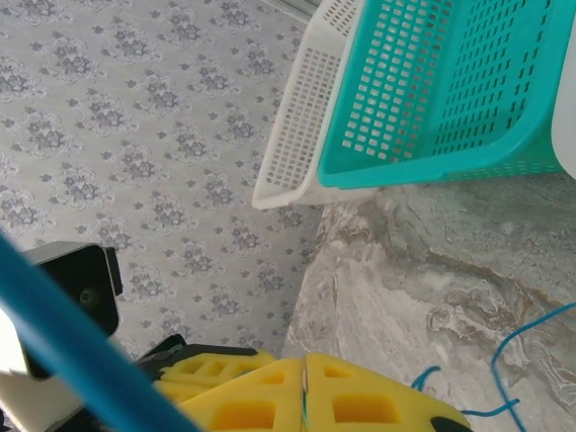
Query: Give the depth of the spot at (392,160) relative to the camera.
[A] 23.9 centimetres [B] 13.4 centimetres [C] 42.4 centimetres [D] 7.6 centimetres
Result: C
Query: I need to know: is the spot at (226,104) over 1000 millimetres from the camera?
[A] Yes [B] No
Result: B
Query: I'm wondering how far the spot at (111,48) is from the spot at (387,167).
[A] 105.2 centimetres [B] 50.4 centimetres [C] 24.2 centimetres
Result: B
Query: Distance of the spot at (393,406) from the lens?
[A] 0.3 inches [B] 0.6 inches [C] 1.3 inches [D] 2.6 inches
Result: D
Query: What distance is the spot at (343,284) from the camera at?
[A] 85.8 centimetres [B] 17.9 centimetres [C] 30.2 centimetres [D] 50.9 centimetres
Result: D
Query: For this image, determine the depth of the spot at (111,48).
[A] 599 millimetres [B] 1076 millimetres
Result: A
